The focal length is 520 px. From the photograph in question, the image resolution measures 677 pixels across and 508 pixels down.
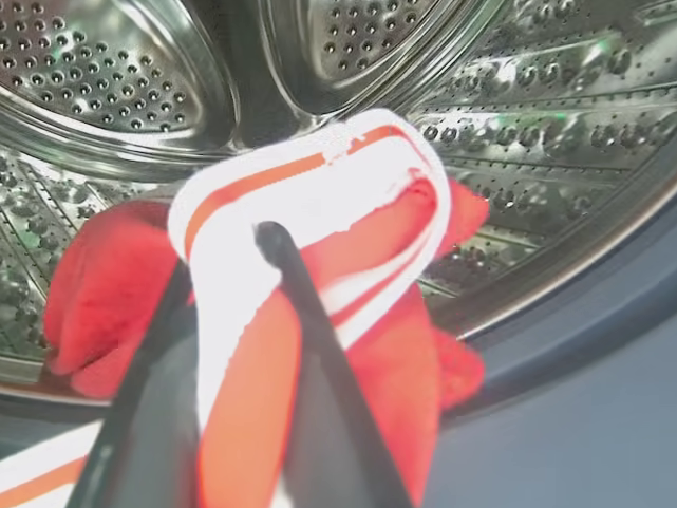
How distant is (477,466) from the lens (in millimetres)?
196

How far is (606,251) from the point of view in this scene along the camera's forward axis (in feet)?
0.670

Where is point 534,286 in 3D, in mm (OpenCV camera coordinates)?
(77, 13, 225)

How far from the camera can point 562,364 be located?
0.655ft

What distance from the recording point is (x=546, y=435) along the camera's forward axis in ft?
0.628

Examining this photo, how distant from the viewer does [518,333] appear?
217 mm

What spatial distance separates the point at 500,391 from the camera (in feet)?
0.681

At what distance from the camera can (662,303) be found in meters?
0.183

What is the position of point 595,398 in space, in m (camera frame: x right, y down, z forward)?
(0.082, 0.046, 0.188)

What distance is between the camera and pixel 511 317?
223 mm

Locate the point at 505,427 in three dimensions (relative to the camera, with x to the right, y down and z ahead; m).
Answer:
(0.057, 0.060, 0.200)

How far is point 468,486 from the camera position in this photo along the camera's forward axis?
0.633 ft
